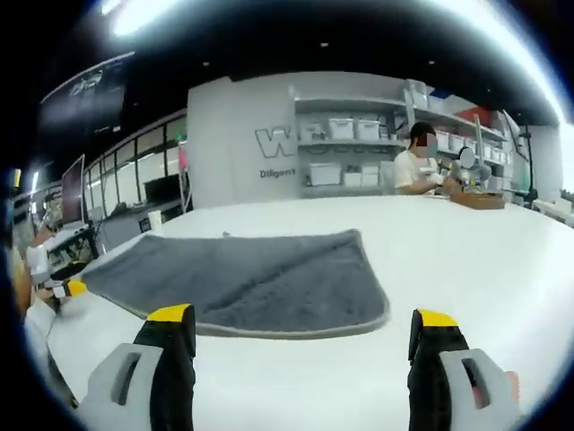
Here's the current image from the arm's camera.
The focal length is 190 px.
Question: How far back from the lens is the spot at (397, 95), in cm? A rough figure will do.
Answer: 218

Question: Find which of the spot at (369, 197) and the spot at (347, 109) lies farther from the camera.
Answer: spot at (347, 109)

Question: From where the camera stands, is the spot at (362, 189) or the spot at (283, 347) closer?
Answer: spot at (283, 347)

